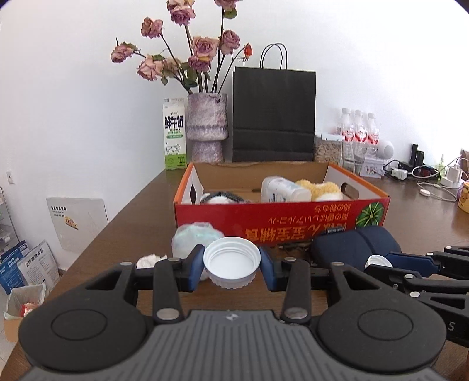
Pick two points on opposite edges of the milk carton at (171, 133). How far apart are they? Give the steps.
Real size ~ 6.9 cm
Endpoints: (163, 134), (185, 133)
Size in the image = sqrt((185 - 163)**2 + (134 - 133)**2) = 22 px
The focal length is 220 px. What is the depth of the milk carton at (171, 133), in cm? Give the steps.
Distance from the camera = focal length * real size / size in the image = 220 * 6.9 / 22 = 69.0 cm
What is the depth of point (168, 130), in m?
0.652
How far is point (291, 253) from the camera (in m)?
0.281
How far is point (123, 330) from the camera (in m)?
0.047
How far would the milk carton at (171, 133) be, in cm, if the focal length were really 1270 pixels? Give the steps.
Distance from the camera = focal length * real size / size in the image = 1270 * 6.9 / 22 = 398.3 cm
